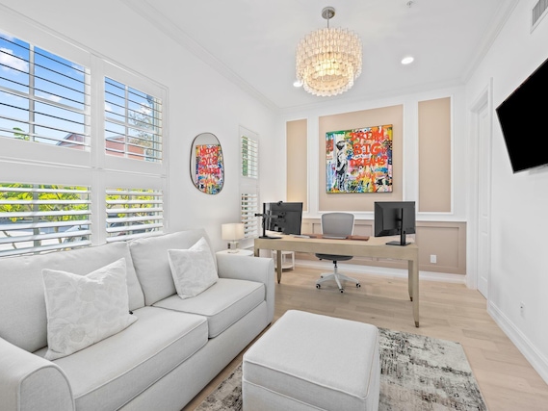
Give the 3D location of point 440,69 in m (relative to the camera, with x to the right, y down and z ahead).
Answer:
(2.24, -1.82, 3.30)

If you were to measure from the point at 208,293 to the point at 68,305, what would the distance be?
0.92 m

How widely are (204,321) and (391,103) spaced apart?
13.3 feet

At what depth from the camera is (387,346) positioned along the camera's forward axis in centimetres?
208

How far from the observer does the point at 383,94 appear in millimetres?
3997

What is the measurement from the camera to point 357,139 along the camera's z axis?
4.21 metres

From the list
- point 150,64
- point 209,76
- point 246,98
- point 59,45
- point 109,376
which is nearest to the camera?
point 109,376

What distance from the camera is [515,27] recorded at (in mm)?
2120

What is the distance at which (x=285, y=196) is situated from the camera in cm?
489

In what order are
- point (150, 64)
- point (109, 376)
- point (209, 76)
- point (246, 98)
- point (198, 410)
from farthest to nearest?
point (246, 98) → point (209, 76) → point (150, 64) → point (198, 410) → point (109, 376)

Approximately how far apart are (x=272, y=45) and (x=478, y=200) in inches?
128

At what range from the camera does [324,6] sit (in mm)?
2256

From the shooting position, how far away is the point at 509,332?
84.7 inches

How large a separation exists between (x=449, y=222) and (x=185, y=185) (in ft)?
12.1

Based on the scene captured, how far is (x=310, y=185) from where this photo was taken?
4638 millimetres

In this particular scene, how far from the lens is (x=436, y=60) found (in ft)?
10.1

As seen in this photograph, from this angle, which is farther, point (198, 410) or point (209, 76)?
point (209, 76)

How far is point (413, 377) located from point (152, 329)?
5.69 ft

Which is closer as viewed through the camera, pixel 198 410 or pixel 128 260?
pixel 198 410

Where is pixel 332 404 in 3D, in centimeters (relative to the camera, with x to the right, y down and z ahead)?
(26, 87, 111)

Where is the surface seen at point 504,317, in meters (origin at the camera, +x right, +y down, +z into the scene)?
(2.17, 1.05, 2.29)

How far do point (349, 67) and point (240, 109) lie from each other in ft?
6.49

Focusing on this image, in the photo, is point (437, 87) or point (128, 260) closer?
point (128, 260)
